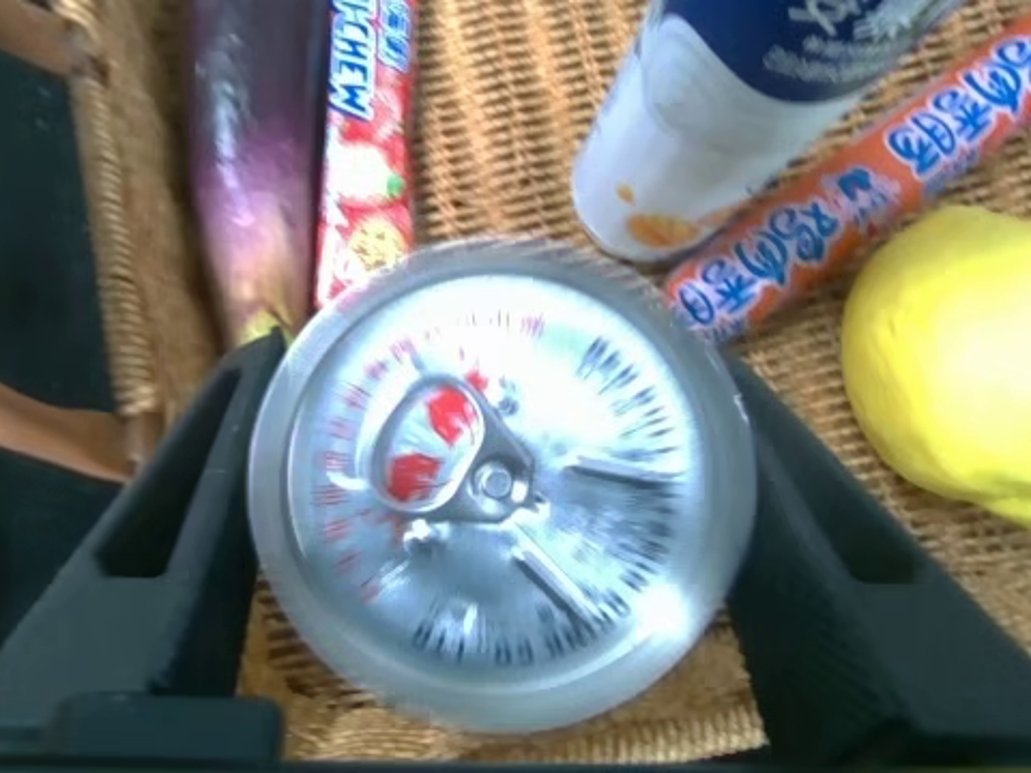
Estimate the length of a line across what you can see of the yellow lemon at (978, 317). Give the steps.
True size ≈ 8.4 cm
Opposite edges: (978, 207), (978, 505)
Size in pixels = 505 - 207 = 298 px
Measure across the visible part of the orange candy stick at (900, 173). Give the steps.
True size ≈ 2.7 cm
Opposite edges: (868, 129), (920, 200)
Size in pixels = √((920 - 868)² + (200 - 129)²) = 88 px
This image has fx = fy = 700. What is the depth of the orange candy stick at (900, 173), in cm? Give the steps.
Depth = focal length × true size / size in pixels = 700 × 2.7 / 88 = 21.5 cm
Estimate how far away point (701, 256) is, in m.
0.214
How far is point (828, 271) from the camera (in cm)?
21.3
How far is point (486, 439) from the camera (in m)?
0.082
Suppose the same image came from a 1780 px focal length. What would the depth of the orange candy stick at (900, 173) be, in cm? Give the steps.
Depth = focal length × true size / size in pixels = 1780 × 2.7 / 88 = 54.6 cm
